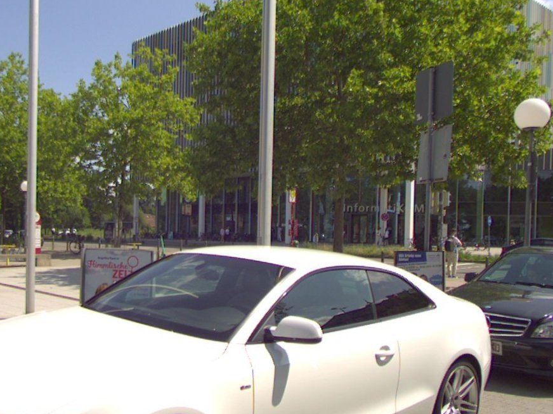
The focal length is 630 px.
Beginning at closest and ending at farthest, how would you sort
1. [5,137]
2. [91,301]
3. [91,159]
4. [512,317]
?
1. [91,301]
2. [512,317]
3. [91,159]
4. [5,137]

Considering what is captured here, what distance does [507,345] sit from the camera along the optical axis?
22.6 feet

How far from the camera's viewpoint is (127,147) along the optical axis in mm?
28768

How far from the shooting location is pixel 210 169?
19953mm

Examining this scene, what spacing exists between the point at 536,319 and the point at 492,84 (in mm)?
13934

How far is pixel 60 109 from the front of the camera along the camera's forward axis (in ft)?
98.0

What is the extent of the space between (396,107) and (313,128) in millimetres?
4272

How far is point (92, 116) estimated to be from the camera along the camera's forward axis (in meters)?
28.5

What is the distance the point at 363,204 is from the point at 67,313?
70.3m

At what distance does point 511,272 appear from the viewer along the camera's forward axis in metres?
9.23

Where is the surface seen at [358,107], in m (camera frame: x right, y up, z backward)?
(2.09, 2.54, -17.73)

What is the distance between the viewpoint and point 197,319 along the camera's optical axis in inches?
199

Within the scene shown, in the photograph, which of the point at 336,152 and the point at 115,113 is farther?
the point at 115,113

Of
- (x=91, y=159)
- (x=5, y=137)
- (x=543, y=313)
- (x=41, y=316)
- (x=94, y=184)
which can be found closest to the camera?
(x=41, y=316)

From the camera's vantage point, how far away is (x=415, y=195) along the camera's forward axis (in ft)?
202

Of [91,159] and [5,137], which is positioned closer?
[91,159]

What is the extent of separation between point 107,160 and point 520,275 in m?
22.2

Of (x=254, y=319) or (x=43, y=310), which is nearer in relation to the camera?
(x=43, y=310)

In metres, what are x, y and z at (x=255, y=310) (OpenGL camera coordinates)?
(-0.18, -0.77, -4.89)

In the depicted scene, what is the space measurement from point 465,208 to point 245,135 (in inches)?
2083

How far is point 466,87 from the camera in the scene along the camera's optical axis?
1883 centimetres

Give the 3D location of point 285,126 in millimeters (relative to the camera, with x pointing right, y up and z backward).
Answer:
(218, 2579, -21684)

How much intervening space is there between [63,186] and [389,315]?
121 ft
